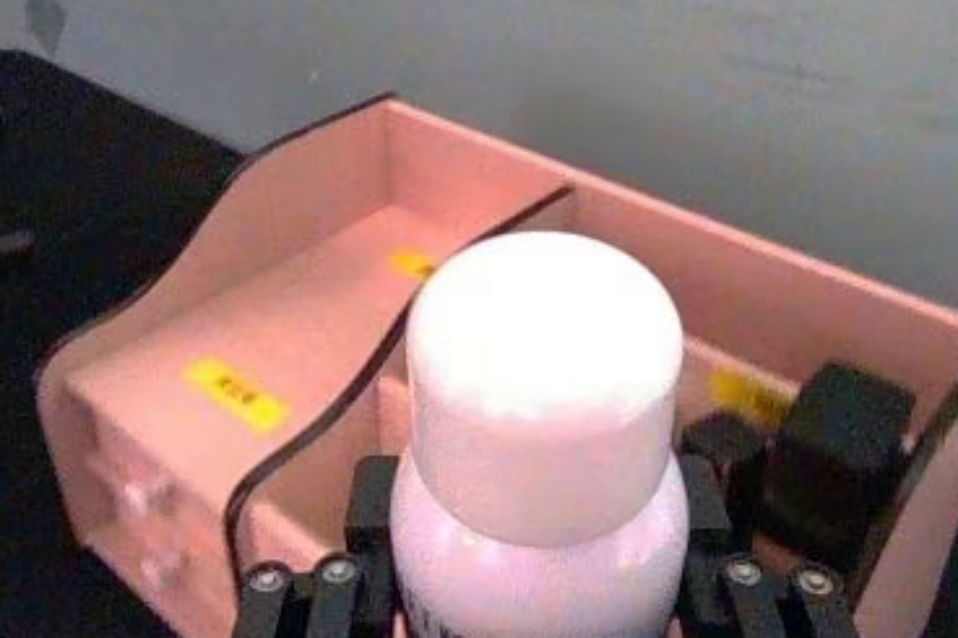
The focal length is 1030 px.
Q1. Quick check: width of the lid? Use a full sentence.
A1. The lid measures 31 millimeters across.

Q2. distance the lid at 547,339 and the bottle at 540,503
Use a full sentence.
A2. The lid at 547,339 and the bottle at 540,503 sit about 19 millimeters from each other.

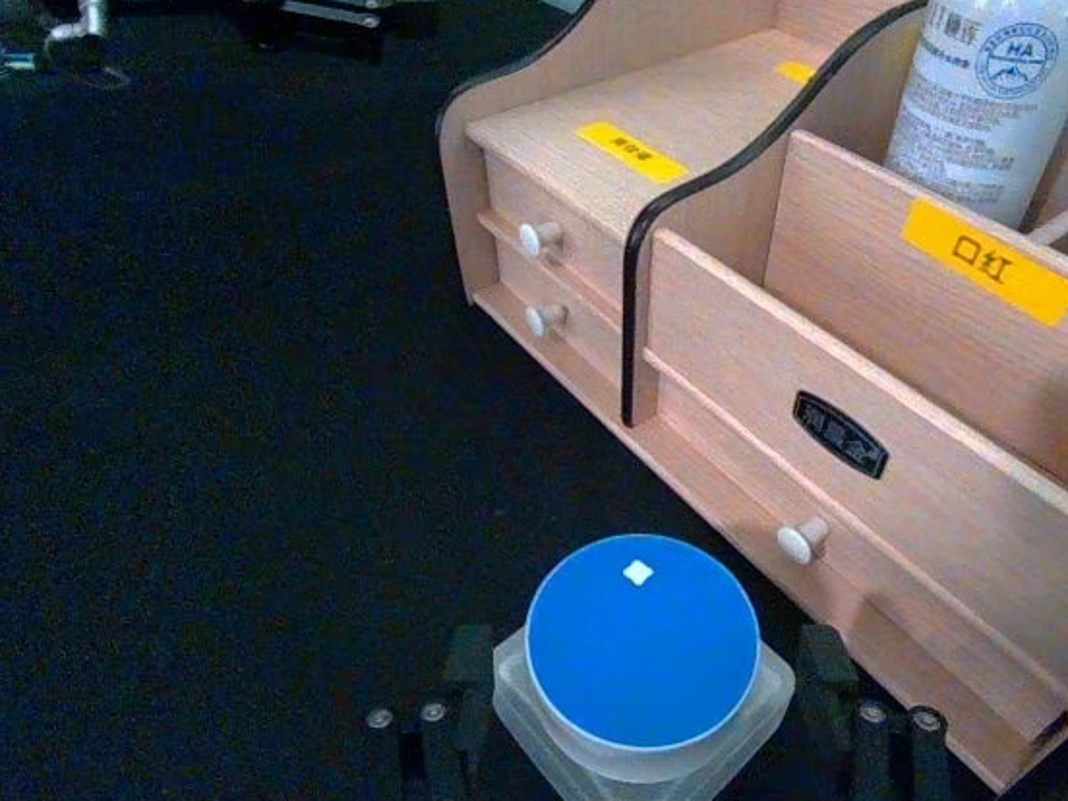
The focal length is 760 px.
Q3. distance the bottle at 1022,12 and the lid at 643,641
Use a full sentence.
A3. The bottle at 1022,12 and the lid at 643,641 sit about 176 millimeters from each other.

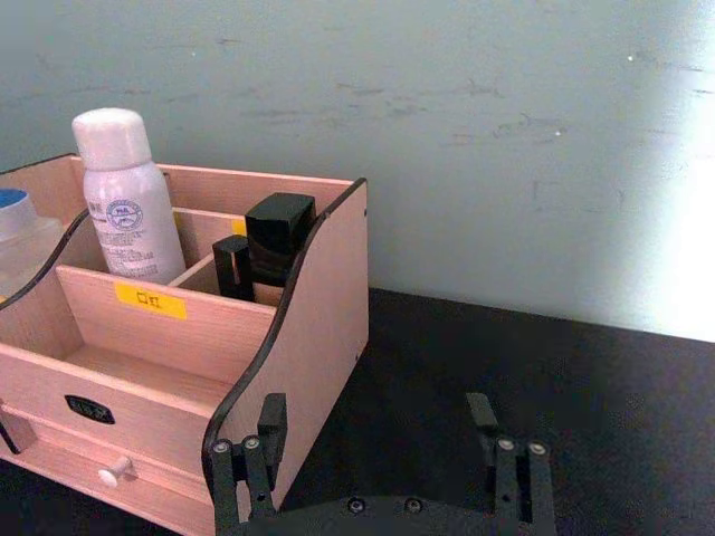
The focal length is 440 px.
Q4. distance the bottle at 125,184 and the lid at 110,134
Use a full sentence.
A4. The bottle at 125,184 and the lid at 110,134 sit about 27 millimeters from each other.

